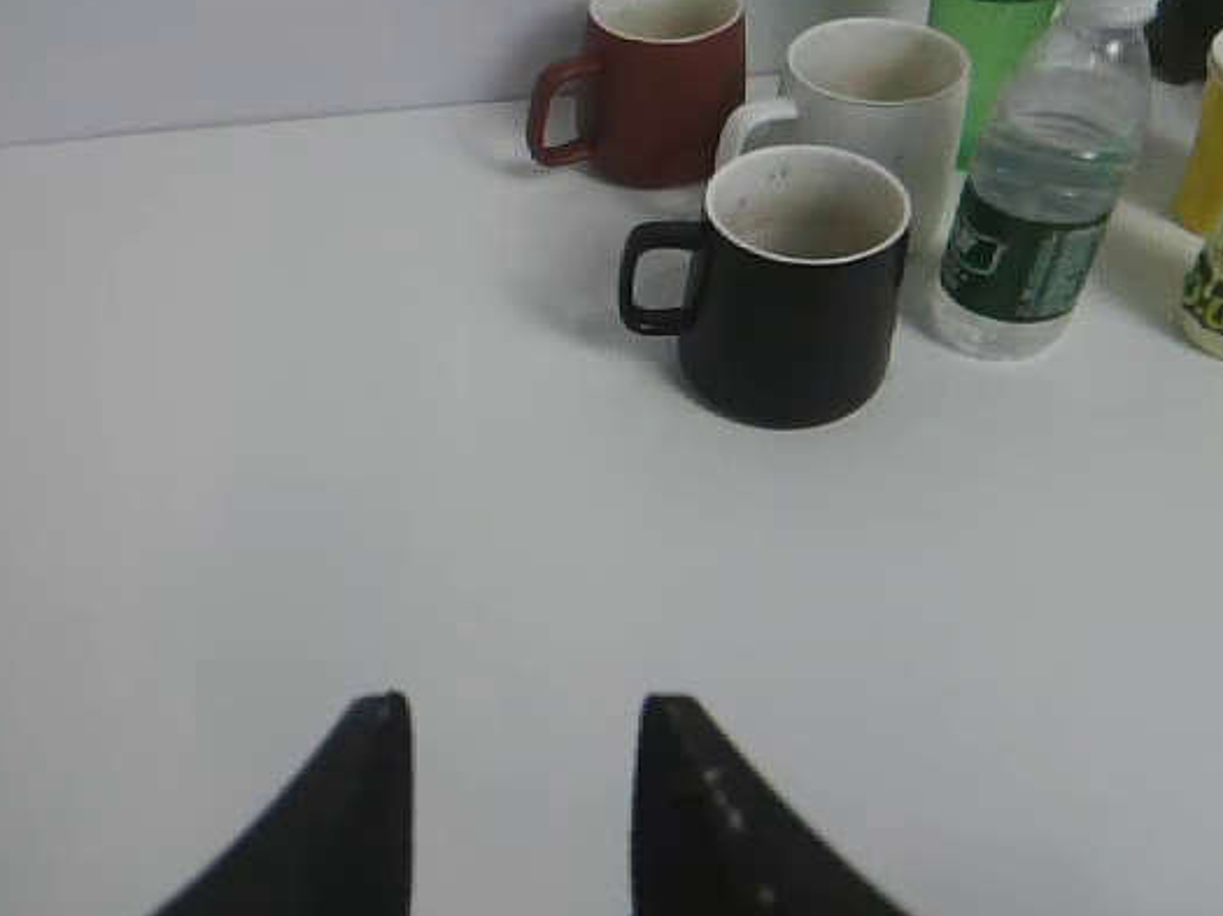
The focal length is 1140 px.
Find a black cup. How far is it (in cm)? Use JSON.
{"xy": [797, 283], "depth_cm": 43.1}
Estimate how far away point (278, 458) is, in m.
0.488
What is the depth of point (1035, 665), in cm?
40.1
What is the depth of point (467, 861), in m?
0.363
